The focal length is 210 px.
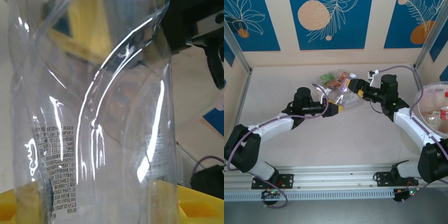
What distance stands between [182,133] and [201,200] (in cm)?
68.7

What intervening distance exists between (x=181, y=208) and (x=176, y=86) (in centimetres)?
32.5

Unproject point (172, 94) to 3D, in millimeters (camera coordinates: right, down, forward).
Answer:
(106, -31, 370)

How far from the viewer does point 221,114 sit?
66.3 cm

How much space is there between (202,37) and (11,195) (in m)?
0.15

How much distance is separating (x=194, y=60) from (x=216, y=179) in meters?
0.23

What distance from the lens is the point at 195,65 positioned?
13.50 inches

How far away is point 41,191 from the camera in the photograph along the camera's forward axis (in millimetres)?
76

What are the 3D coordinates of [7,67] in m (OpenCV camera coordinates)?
(-0.217, -0.092, 0.408)

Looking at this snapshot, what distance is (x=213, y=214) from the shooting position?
68 mm

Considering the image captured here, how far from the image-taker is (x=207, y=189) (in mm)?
395

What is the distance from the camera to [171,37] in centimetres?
15.2

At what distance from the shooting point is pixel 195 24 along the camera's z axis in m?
0.14

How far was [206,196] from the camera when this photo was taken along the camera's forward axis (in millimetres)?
75

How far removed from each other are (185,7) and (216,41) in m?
0.04

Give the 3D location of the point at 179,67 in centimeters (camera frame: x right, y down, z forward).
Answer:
(11.3, -7.4, 34.9)

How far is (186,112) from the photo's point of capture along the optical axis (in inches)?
16.93

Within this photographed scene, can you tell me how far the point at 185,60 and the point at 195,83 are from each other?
1.91 inches
